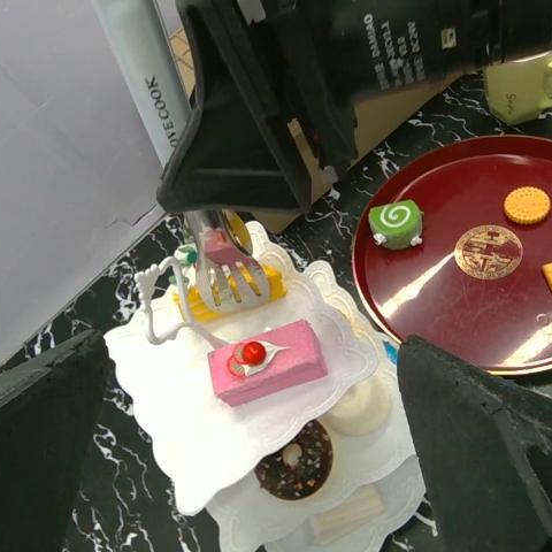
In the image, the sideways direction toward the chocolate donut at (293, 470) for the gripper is right.
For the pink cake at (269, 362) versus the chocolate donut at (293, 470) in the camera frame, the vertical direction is up.
